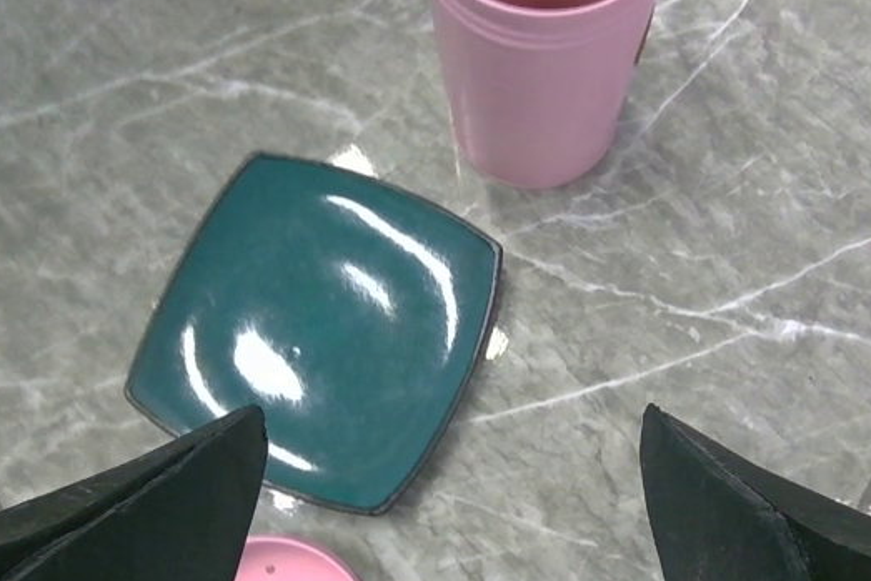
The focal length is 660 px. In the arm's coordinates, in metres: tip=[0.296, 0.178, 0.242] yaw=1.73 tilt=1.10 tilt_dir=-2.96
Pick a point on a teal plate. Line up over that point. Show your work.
Teal plate: at (328, 297)
Spot straight below the gripper: (490, 465)
Offset right in the image: about -0.093 m
Offset up in the image: about 0.096 m
Image right, in the arm's axes = (cos(yaw), sin(yaw)) = (cos(1.73), sin(1.73)) = (-0.159, 0.987)
Image up, in the arm's axes = (-sin(yaw), cos(yaw)) = (-0.987, -0.159)
Move = offset right * image right + offset up * image up = -0.093 * (-0.159, 0.987) + 0.096 * (-0.987, -0.159) = (-0.080, -0.107) m
Goal = tip + move = (0.296, 0.178) + (-0.080, -0.107) = (0.216, 0.071) m
Distance to move = sqrt((-0.080)^2 + (-0.107)^2) = 0.134 m
Lined up before the move (within 0.02 m)? 0.134 >= 0.02, so no
